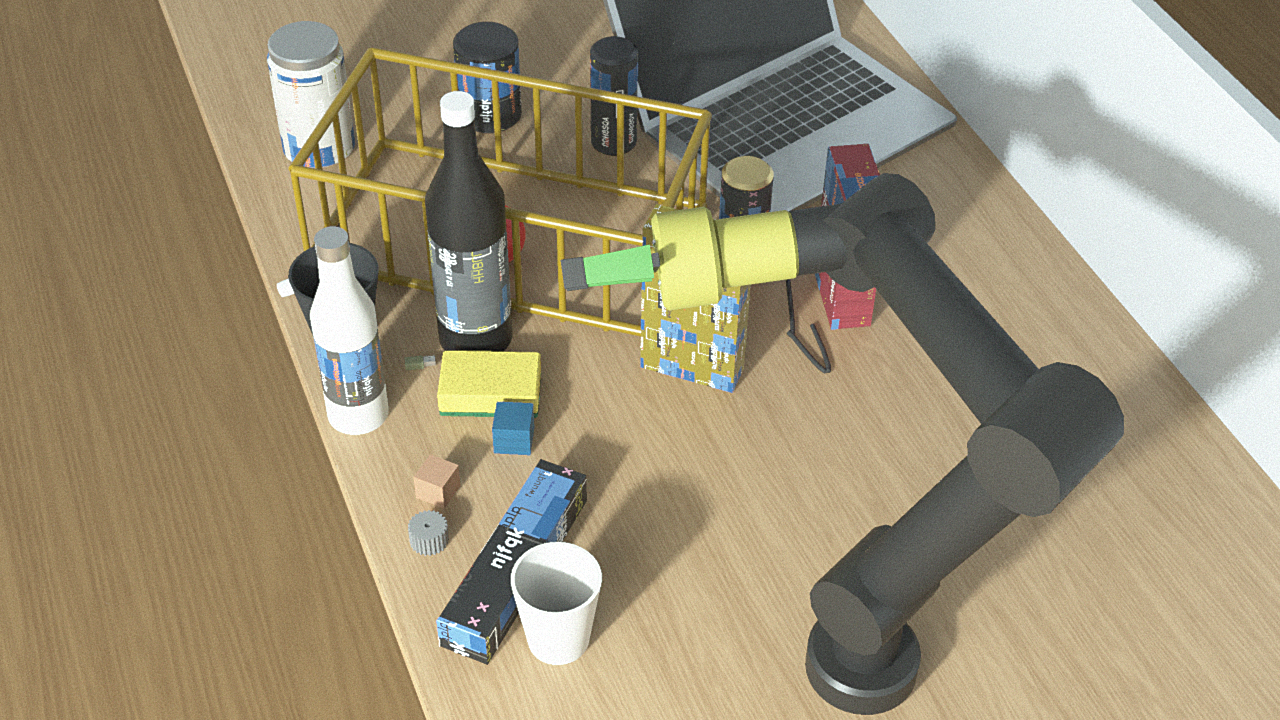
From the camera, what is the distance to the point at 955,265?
1.880 meters

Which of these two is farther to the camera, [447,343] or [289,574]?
[289,574]

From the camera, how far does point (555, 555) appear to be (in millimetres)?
1506

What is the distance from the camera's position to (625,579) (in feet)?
5.197

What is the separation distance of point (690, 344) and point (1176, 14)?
2.322m

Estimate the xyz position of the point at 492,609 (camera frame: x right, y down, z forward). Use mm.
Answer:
(-128, 216, 1511)

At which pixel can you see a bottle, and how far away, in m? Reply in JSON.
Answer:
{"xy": [346, 340], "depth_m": 1.609}

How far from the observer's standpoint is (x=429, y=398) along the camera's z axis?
173.6 cm

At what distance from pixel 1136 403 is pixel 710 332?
43.6 centimetres

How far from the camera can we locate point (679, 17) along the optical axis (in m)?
2.011

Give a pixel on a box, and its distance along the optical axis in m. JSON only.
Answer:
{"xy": [491, 571], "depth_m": 1.539}

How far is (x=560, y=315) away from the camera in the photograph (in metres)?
1.805

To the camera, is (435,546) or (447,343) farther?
(447,343)

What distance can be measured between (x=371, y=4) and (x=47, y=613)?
3.419 feet

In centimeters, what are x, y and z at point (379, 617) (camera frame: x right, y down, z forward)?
(-38.3, 37.9, 256.5)

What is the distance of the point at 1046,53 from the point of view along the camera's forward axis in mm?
1849

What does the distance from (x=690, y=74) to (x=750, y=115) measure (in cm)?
8.5

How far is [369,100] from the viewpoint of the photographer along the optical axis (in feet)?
6.785
